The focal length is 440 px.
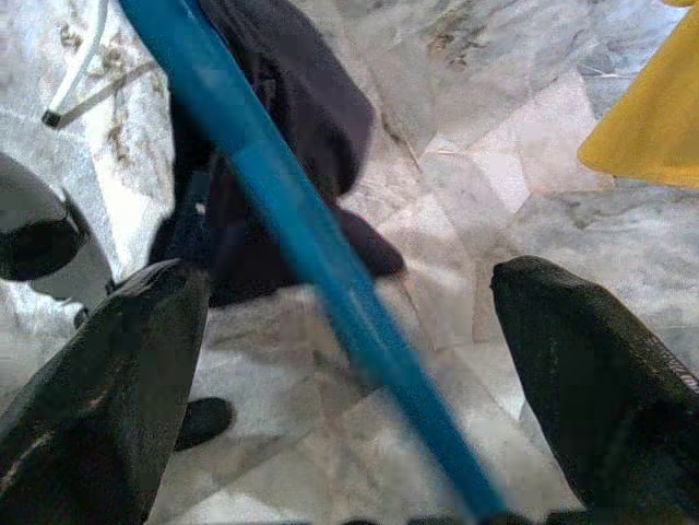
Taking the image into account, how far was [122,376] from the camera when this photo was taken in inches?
2.42

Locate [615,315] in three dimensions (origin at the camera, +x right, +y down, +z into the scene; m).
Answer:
(0.043, 0.009, 0.071)

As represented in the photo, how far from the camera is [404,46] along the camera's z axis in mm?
1016

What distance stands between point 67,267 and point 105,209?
421 millimetres

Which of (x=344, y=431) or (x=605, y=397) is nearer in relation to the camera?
(x=605, y=397)

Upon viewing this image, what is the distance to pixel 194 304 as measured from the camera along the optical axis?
3.53 inches

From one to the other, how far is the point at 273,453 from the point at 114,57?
865mm

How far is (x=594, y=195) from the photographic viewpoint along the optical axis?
0.935 meters

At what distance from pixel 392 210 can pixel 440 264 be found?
142 millimetres

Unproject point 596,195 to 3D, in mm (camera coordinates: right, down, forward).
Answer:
(525, -135, 935)

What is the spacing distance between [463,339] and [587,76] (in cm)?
71.4

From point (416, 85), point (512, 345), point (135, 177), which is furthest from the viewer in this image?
point (416, 85)

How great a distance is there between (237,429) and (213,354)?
0.131 m

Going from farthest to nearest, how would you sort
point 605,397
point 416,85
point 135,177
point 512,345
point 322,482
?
1. point 416,85
2. point 135,177
3. point 322,482
4. point 512,345
5. point 605,397

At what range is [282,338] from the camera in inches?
30.94

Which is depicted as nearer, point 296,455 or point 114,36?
point 296,455

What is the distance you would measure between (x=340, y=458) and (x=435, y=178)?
0.562 metres

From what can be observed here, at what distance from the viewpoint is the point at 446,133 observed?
3.122 ft

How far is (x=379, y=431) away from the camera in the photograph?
0.751 meters

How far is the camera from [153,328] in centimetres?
7.0

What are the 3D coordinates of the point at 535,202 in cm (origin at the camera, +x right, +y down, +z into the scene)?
(38.7, -11.6, 91.7)

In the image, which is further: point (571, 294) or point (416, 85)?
point (416, 85)

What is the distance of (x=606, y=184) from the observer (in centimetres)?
94.7
